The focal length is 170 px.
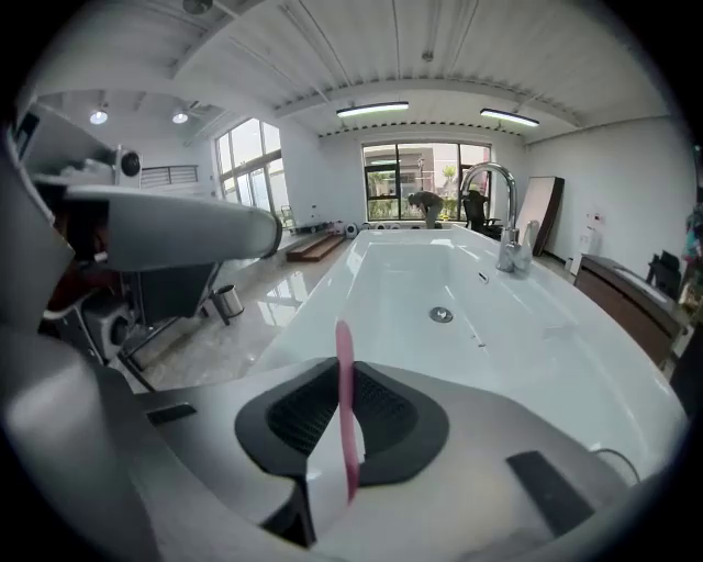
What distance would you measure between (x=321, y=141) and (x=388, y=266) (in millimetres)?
4389

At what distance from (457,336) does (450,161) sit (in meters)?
4.436

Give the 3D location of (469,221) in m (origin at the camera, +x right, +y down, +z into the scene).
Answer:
(1.957, -0.972, 2.304)

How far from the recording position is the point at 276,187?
442.6 centimetres

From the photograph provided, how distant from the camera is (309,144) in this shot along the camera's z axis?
340.8 centimetres

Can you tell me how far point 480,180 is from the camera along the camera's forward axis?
2.982 meters

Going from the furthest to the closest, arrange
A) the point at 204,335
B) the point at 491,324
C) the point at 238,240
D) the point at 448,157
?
1. the point at 448,157
2. the point at 204,335
3. the point at 491,324
4. the point at 238,240

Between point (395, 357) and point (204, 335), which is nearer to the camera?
point (395, 357)

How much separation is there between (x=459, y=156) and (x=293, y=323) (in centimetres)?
474.4

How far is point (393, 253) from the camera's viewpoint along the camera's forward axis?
2.130ft

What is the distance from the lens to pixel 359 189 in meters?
3.721

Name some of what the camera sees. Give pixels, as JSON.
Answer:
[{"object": "pink toothbrush", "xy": [344, 406]}]

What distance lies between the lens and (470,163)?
287.7cm

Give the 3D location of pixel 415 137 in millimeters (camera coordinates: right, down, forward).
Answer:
(1432, -3138, 2842)

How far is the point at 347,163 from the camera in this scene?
348.1cm

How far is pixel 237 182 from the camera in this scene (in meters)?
4.642

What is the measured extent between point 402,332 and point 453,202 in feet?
14.278

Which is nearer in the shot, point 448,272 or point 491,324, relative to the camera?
point 491,324
